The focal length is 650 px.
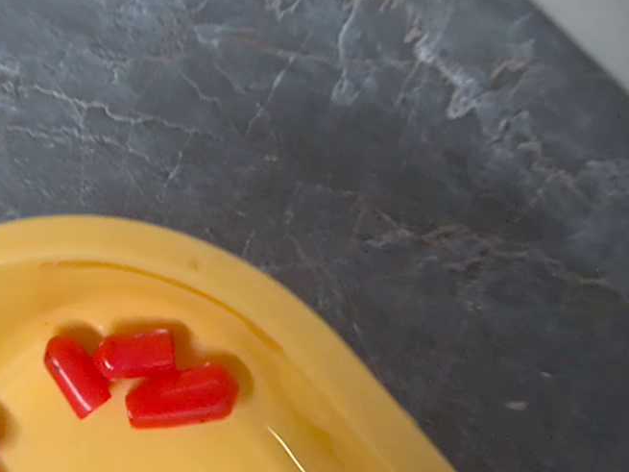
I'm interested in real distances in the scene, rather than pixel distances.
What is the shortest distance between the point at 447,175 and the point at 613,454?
0.217 ft

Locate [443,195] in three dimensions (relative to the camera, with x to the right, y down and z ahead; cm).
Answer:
(2.6, -0.8, 16.1)

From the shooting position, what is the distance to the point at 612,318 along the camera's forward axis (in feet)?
0.54

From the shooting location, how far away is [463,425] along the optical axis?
0.520 feet

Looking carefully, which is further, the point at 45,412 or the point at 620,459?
the point at 620,459

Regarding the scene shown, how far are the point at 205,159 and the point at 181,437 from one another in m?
0.06

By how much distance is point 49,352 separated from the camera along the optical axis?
134 mm

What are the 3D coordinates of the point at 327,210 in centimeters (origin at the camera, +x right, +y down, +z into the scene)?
(0.1, -0.5, 15.7)

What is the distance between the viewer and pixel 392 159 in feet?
0.53

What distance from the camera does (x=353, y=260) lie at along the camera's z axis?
15.7cm

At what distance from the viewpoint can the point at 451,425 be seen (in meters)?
0.16

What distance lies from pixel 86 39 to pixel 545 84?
10.4 centimetres

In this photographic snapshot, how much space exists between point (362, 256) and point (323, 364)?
0.07 metres

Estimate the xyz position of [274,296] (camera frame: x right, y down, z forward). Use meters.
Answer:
(-0.006, 0.008, 0.088)

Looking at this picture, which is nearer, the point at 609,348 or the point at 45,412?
the point at 45,412

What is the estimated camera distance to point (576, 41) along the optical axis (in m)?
0.17

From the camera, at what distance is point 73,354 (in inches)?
5.32

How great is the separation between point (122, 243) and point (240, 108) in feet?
0.25

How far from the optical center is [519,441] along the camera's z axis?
160mm

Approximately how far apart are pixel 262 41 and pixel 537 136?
64mm
